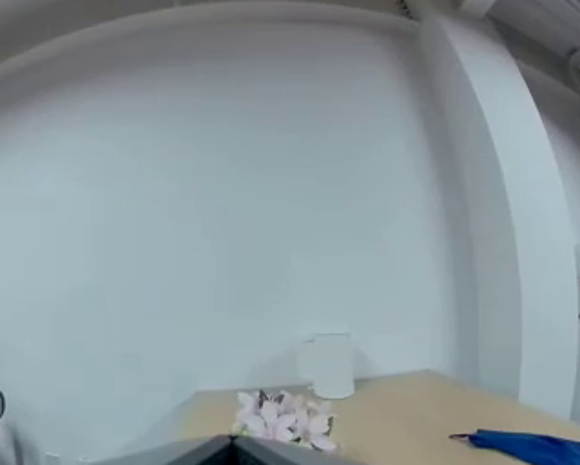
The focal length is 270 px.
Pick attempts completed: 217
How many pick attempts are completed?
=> 217 pick attempts have been completed.
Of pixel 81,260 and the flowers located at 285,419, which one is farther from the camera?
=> Pixel 81,260.
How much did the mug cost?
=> I can't tell the mug's price from a photo.
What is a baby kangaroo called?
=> A joey
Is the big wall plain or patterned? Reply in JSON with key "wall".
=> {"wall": "plain"}
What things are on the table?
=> Pale pink flowers, white mug, blue umbrella
